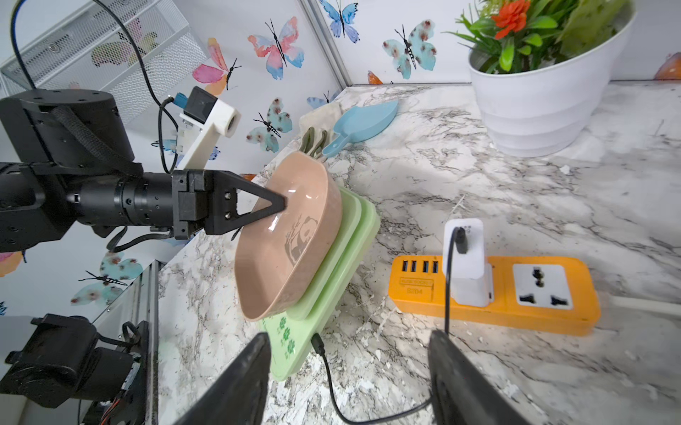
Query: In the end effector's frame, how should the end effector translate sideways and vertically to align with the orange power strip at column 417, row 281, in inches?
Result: 3 to the right, 3 down
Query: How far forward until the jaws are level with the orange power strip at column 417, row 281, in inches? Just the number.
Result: 5
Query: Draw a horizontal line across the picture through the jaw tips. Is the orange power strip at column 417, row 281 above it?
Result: yes
